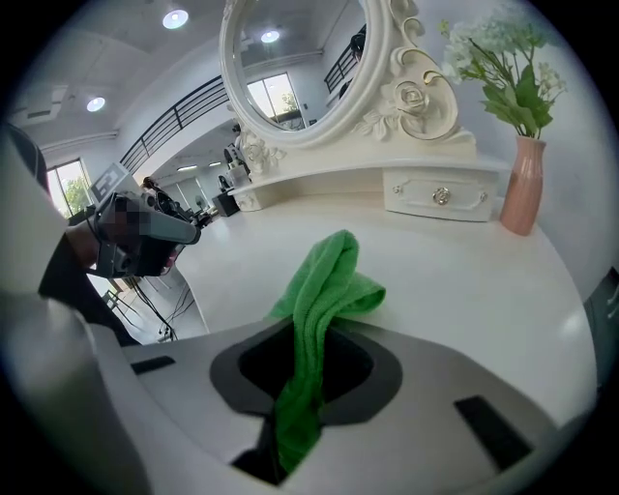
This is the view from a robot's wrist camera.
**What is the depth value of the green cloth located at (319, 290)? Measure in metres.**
0.094 metres

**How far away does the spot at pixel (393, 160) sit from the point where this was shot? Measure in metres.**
0.169 metres

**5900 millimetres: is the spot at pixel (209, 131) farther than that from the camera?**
No

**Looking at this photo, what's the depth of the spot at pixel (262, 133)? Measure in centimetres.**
39.4 centimetres

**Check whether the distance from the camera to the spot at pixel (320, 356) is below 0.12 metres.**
Yes

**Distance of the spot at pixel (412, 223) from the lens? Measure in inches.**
7.4 inches

